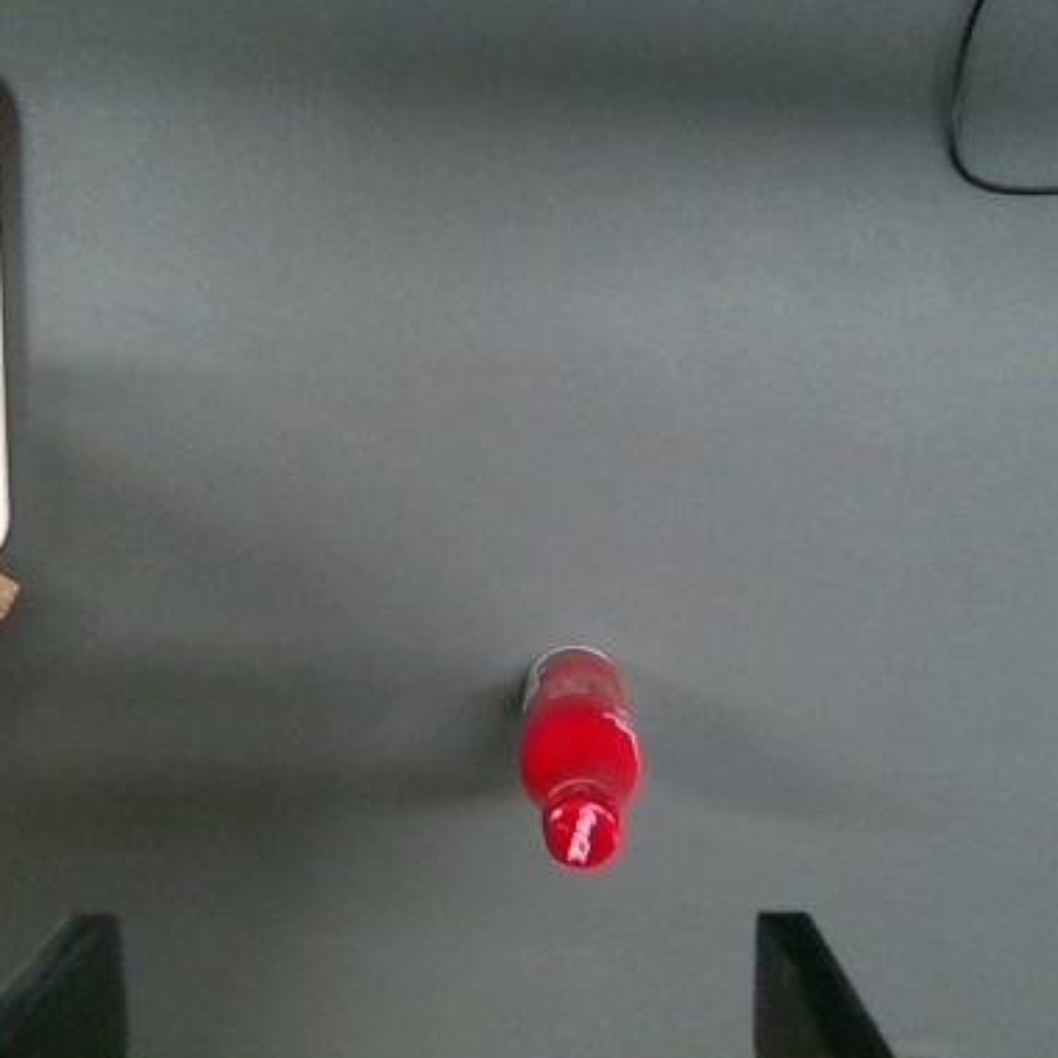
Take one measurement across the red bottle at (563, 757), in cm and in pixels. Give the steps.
True size ≈ 5.1 cm
Endpoints: (516, 757), (638, 757)
Apparent size = 638 − 516 = 122 px
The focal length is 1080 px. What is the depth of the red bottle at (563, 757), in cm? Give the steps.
Depth = focal length × true size ÷ apparent size = 1080 × 5.1 ÷ 122 = 45.1 cm
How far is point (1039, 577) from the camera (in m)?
0.550
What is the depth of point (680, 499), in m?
0.552
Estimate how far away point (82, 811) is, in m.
0.596
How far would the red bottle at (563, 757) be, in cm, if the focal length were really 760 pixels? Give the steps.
Depth = focal length × true size ÷ apparent size = 760 × 5.1 ÷ 122 = 31.8 cm
